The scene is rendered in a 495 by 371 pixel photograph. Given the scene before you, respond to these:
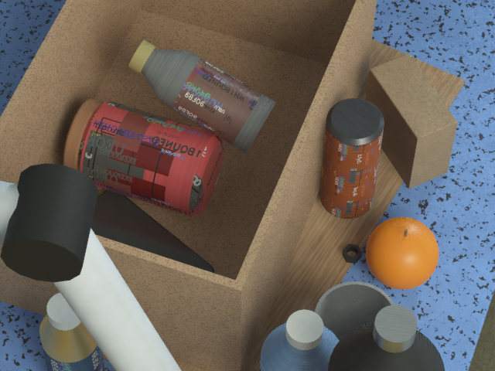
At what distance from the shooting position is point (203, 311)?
1.307 m

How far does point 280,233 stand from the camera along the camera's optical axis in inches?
53.45

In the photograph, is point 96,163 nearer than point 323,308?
No

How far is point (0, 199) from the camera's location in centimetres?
100.4

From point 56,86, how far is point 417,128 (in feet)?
1.124

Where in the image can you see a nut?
(353, 249)

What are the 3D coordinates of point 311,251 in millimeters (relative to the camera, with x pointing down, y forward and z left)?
(64, 1472, -61)

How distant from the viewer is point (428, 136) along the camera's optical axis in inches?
56.87

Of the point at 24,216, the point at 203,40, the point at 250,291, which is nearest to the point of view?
the point at 24,216

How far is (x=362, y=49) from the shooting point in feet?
4.923

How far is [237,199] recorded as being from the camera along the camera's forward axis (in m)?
1.500

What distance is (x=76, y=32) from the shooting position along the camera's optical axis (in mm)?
1452

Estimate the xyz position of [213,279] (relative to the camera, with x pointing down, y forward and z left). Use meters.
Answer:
(0.077, 1.259, 0.028)

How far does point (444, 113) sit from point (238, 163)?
0.699 feet

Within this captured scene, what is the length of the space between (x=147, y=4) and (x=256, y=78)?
0.146 m

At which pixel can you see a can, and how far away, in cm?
(351,158), 139.9 cm

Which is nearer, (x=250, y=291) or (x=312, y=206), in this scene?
(x=250, y=291)

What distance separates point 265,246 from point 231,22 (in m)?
0.367

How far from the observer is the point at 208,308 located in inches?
51.12
